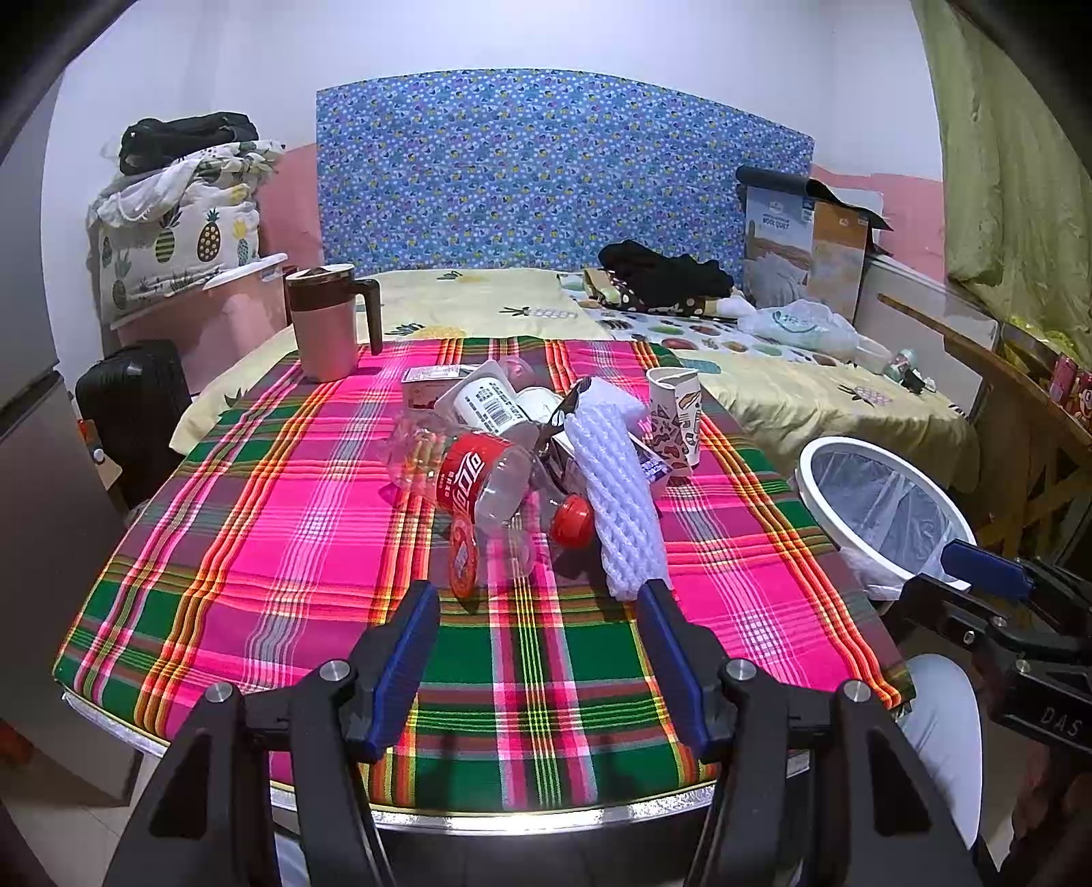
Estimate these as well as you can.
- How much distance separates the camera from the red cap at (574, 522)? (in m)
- 0.229 metres from the camera.
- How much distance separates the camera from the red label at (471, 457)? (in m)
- 0.243 metres from the camera.
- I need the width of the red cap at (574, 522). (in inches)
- Looks like 0.9 inches.
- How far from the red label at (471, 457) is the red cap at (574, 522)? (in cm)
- Around 7.0 centimetres, point to point.
